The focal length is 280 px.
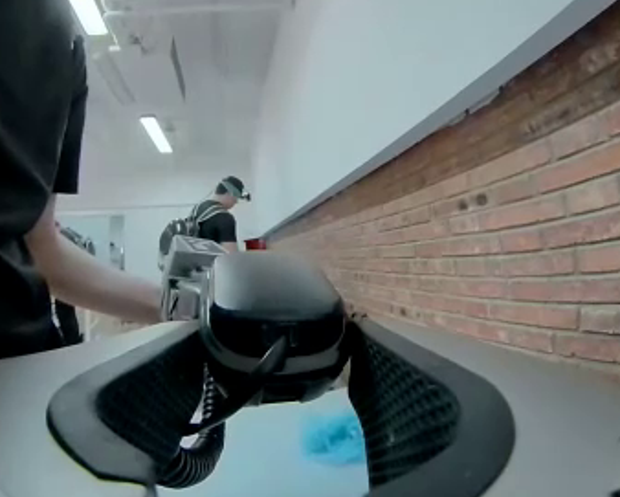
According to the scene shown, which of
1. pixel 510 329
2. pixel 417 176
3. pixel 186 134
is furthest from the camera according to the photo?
pixel 186 134

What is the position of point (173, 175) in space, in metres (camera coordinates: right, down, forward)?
(-2.189, -1.112, 3.992)

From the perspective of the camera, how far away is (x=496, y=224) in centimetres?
63.3

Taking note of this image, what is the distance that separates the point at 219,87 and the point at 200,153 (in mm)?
1744

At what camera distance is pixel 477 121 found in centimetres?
60.8

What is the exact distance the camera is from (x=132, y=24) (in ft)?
4.23

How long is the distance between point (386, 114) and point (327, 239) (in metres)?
1.08

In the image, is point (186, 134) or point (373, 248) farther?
point (186, 134)

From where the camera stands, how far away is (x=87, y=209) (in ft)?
11.62

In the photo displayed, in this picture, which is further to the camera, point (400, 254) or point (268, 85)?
point (268, 85)

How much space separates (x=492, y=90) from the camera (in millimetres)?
494

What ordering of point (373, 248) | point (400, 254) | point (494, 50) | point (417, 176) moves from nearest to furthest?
point (494, 50) < point (417, 176) < point (400, 254) < point (373, 248)

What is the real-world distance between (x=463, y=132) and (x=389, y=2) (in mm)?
438

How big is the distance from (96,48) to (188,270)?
92.78 inches

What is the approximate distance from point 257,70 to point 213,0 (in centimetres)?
125.6

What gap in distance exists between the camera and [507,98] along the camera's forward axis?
0.51 metres

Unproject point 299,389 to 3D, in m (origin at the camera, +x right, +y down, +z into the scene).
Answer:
(-0.003, 0.058, 0.113)

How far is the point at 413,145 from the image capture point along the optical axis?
0.87 meters

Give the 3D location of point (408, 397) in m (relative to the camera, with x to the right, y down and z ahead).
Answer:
(0.032, 0.050, 0.089)

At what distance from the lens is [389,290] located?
116.2 cm

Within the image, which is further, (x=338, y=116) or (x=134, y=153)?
(x=134, y=153)

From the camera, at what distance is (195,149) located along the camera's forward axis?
4.04m

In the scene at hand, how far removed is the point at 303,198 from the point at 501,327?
1314 millimetres
